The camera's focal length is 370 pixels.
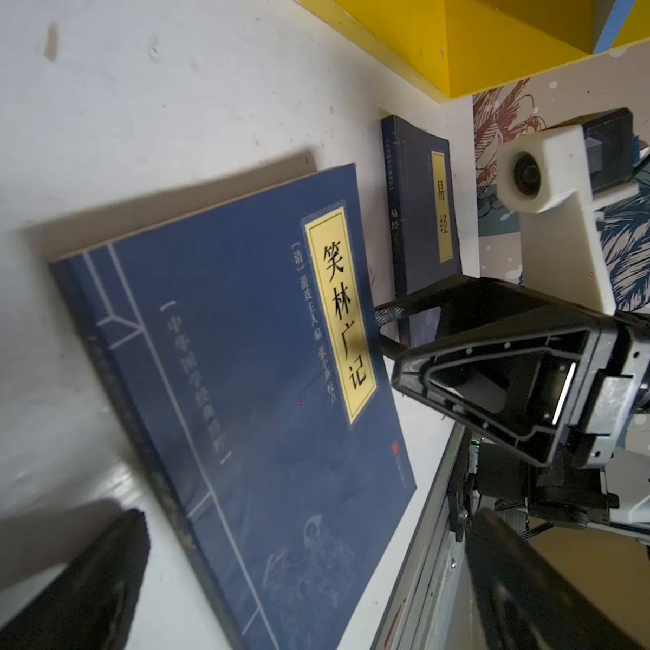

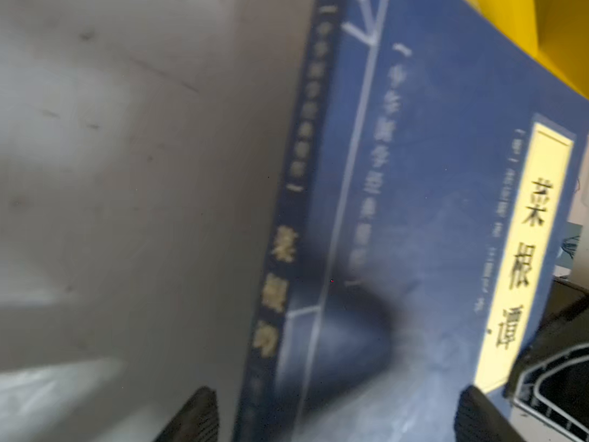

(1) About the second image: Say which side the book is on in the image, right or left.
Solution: Right
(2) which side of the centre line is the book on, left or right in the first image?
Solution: Left
